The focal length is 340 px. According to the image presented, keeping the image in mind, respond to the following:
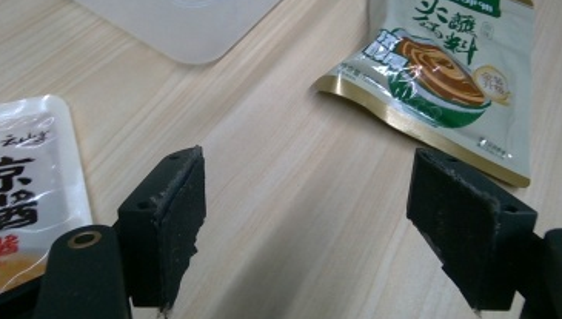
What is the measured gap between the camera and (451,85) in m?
0.184

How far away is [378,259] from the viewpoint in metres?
0.155

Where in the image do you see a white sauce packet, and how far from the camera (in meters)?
[6, 188], 0.137 meters

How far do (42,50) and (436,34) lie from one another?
238mm

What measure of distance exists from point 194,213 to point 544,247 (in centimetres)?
7.8

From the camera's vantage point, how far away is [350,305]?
0.144 m

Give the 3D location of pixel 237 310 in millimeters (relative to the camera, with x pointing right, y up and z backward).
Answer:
(-18, -62, -139)

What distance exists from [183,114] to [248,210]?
0.063 metres

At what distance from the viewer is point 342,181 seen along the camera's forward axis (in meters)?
0.171

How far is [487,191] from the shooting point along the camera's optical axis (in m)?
0.074

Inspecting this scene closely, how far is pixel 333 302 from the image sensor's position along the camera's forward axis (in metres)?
0.144

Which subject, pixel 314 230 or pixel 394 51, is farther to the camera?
pixel 394 51

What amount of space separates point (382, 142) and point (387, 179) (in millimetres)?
22

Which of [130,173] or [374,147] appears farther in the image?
[374,147]

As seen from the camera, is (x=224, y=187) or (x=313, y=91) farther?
(x=313, y=91)

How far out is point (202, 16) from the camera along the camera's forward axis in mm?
150

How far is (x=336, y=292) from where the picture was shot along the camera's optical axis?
0.146m

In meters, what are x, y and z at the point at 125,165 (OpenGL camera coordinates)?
(-0.075, -0.003, -0.161)

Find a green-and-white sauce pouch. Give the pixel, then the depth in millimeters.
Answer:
(447, 65), 188 millimeters
